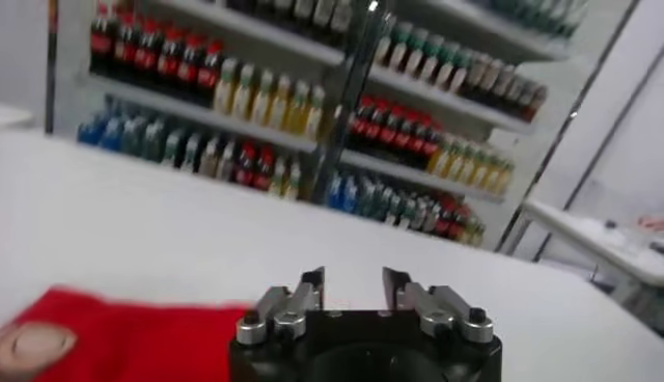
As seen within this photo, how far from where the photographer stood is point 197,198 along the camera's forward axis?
1.714 feet

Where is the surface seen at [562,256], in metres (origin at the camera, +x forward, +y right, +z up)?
(2.775, 1.885, -0.493)

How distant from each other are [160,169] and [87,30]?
3.244 feet

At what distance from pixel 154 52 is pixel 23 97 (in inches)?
41.68

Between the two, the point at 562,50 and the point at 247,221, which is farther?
the point at 562,50

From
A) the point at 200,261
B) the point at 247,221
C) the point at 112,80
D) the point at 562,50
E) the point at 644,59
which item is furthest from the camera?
the point at 644,59

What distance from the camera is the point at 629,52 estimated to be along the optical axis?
2163mm

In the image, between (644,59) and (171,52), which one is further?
(644,59)

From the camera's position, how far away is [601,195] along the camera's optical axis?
8.247 ft

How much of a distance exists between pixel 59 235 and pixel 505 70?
5.379 feet

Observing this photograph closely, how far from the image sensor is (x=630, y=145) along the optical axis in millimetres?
2453

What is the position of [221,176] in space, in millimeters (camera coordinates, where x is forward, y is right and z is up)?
(1402, -454, 80)

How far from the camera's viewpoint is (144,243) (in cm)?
39.1

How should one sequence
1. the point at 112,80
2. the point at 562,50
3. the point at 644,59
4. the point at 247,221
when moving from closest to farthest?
the point at 247,221 < the point at 112,80 < the point at 562,50 < the point at 644,59

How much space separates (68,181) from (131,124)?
38.35 inches

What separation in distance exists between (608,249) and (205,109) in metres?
1.52

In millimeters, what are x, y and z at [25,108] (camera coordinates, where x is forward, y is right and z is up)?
(1738, -1573, 450)

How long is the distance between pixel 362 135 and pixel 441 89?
1.301ft

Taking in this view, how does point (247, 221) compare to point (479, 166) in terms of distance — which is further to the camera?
point (479, 166)

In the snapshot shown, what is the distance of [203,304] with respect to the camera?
0.34 meters

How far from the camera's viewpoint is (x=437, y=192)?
71.99 inches

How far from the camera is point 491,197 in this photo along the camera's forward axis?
1653 millimetres

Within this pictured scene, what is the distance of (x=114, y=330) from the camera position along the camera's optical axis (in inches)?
10.81
